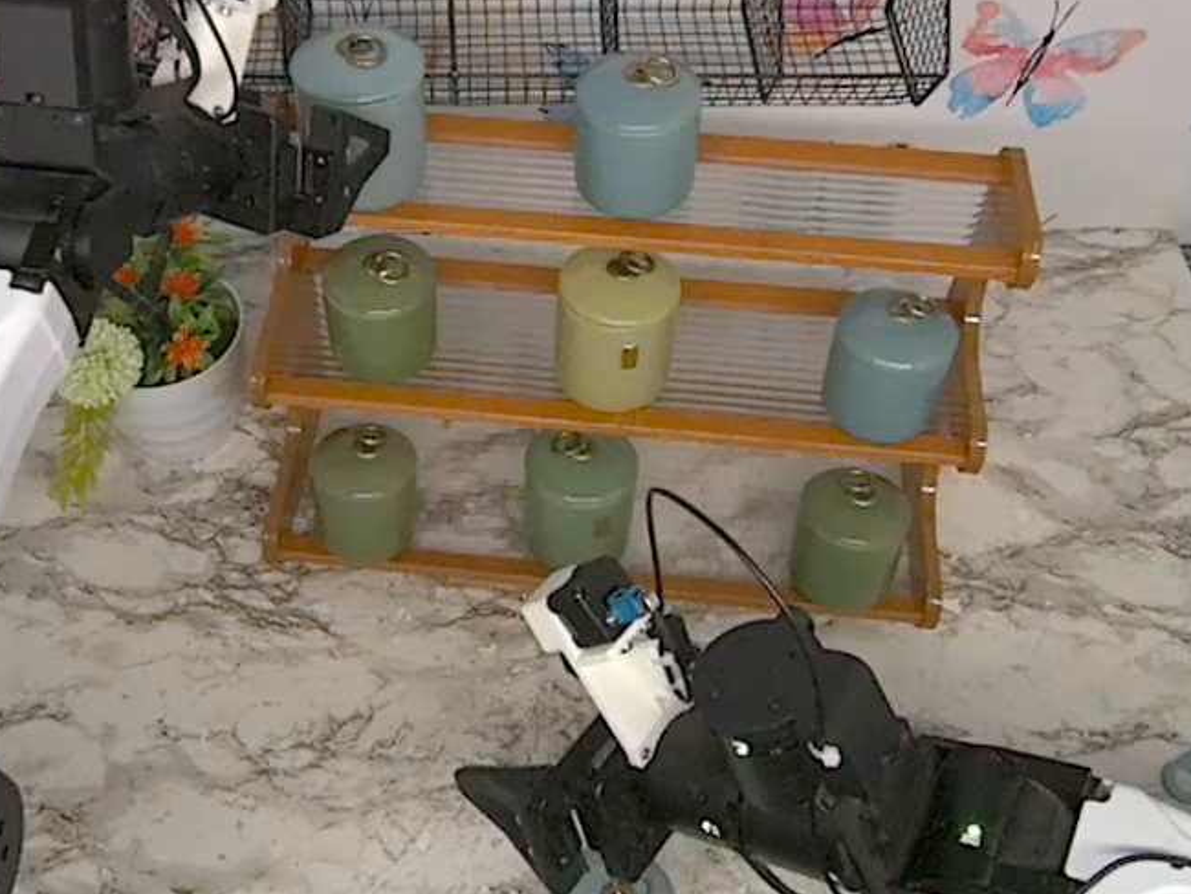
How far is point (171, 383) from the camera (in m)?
1.01
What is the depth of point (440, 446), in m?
1.10
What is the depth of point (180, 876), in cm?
89.0
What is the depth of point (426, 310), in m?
0.92
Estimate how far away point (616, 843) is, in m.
0.64
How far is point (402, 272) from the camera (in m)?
0.90
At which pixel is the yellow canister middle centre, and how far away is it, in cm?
(616, 303), 88.1 cm
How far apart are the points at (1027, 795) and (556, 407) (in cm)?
44.3
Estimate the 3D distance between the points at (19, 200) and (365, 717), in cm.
50.5
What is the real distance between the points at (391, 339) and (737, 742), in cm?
44.2
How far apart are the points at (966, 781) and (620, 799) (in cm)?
15.3
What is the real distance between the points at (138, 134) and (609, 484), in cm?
43.1
